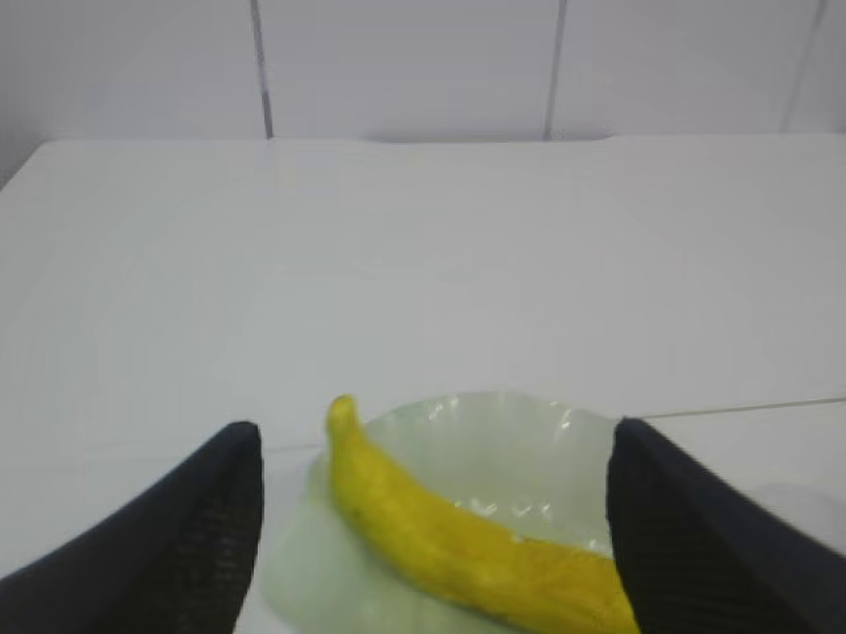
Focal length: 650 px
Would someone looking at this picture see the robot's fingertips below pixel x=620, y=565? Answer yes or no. No.
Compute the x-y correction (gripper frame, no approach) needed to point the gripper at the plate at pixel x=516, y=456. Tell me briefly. It's 49 mm to the right and 147 mm down.
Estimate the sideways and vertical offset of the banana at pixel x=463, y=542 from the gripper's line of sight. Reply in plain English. 16 mm to the right and 149 mm down to line up with the banana at pixel x=463, y=542.
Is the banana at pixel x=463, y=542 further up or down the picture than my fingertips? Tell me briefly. In the picture, the banana at pixel x=463, y=542 appears further down.
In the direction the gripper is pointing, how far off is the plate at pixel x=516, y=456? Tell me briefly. Approximately 214 mm.
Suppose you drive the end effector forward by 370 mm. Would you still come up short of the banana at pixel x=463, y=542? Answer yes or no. No.
